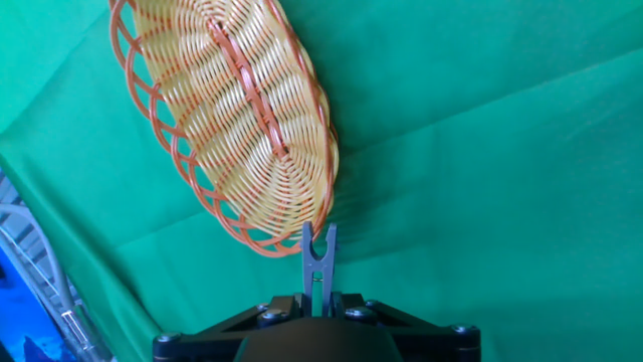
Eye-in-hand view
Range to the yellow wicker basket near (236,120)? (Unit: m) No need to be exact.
0.33
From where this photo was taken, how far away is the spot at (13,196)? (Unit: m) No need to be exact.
0.58
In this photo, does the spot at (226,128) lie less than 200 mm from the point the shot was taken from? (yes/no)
no
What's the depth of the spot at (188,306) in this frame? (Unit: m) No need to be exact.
0.48
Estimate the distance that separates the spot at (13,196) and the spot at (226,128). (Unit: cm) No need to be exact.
42
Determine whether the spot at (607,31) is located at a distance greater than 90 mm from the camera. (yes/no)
yes
